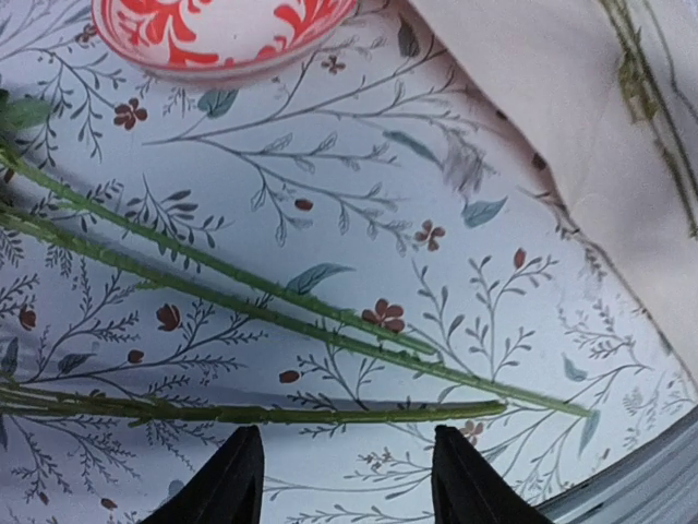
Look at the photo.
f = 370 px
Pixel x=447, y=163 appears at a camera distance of 7.2 in.
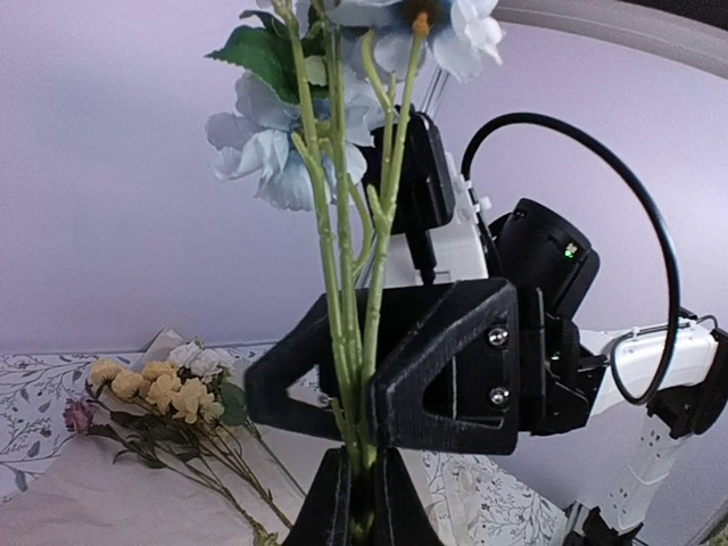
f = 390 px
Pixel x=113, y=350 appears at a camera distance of 23.1 in.
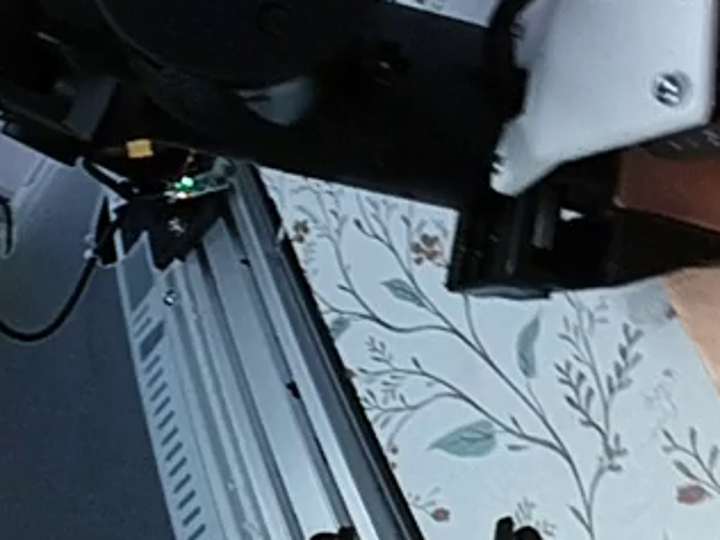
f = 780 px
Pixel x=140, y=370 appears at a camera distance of 19.2 in.
